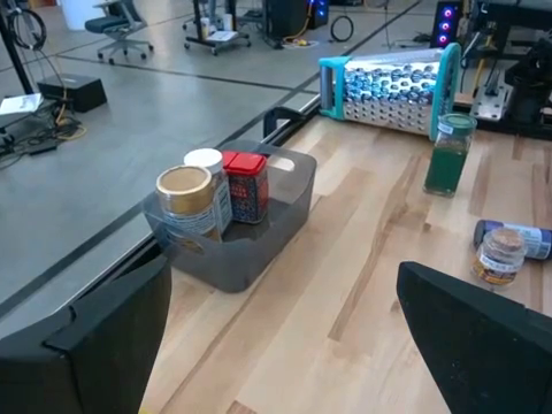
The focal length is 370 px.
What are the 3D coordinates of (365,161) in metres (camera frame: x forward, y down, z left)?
(0.509, -0.061, -0.118)

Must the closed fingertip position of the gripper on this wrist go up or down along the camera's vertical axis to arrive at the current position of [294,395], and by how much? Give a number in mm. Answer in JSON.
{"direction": "down", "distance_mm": 128}

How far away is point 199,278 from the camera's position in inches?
15.00

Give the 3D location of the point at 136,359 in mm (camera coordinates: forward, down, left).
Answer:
(82, 35, 32)

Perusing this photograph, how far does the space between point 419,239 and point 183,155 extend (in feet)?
6.070

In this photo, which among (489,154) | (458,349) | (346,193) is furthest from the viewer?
(489,154)

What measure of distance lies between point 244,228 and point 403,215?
18.0 cm

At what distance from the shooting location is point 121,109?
2.584 metres

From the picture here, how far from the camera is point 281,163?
462mm

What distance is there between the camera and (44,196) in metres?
1.920

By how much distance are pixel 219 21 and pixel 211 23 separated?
0.079 m

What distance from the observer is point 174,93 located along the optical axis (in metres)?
2.699

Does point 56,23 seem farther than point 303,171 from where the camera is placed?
Yes

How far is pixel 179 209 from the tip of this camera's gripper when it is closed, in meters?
0.266

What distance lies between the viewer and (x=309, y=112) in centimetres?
61.3

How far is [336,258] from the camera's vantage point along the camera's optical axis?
39.2 centimetres

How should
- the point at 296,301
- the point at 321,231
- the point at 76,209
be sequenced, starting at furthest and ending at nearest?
1. the point at 76,209
2. the point at 321,231
3. the point at 296,301

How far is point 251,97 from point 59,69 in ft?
6.312

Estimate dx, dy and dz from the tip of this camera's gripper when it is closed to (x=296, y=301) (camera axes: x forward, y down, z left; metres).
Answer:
(0.246, 0.070, -0.016)

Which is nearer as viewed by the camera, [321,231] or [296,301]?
[296,301]

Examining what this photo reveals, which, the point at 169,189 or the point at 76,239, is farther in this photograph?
the point at 76,239

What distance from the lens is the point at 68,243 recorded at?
64.92 inches

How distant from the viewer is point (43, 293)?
1443 millimetres

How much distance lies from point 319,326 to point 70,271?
1.498 meters

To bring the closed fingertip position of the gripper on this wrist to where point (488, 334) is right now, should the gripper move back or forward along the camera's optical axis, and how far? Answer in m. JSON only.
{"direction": "back", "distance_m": 0.035}

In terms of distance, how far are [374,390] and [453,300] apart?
0.803 feet

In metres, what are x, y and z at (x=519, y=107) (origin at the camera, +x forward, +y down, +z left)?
(0.578, -0.149, -0.362)
